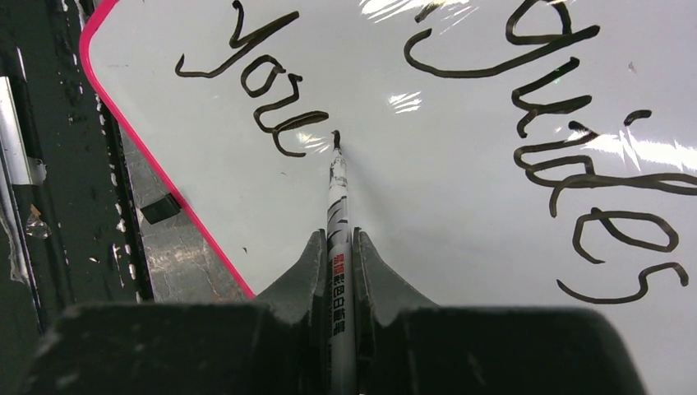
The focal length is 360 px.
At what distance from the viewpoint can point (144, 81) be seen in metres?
0.21

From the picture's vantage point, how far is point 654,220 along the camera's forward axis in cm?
14.8

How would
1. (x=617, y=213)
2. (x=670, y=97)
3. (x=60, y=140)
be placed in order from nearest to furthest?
(x=670, y=97) → (x=617, y=213) → (x=60, y=140)

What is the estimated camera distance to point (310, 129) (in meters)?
0.18

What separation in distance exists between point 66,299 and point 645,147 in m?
0.34

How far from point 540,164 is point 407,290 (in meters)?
0.10

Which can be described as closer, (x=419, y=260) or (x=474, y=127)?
(x=474, y=127)

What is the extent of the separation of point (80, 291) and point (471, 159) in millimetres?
270

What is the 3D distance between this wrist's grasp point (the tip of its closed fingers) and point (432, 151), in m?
0.06

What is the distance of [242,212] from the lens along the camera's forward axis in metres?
0.23

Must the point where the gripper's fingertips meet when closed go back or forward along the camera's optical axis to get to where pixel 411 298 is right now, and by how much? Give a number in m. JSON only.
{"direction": "back", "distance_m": 0.070}

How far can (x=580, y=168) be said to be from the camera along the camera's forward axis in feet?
0.49

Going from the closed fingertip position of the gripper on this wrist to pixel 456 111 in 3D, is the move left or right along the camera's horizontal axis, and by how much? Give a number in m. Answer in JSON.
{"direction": "right", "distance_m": 0.050}

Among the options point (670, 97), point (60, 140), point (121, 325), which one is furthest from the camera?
point (60, 140)

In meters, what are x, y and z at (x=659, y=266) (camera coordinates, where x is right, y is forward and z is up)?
(0.137, 0.154, -0.030)

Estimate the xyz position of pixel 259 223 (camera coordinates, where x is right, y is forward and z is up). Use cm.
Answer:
(-5.5, 22.4, -1.5)

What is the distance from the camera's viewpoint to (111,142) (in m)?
0.25

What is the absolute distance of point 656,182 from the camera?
0.14m

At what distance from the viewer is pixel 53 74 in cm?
23.4

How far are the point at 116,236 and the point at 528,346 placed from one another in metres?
0.28

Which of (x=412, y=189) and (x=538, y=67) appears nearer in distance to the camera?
(x=538, y=67)

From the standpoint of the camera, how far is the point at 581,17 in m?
0.13

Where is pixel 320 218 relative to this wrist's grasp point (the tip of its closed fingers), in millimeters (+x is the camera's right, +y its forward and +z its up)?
(-14, 56, 5)

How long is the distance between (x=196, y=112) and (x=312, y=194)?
0.08 m

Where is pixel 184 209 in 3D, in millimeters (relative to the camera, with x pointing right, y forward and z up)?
(-110, 241, -7)

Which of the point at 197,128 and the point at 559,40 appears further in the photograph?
the point at 197,128

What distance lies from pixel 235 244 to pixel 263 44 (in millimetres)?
130
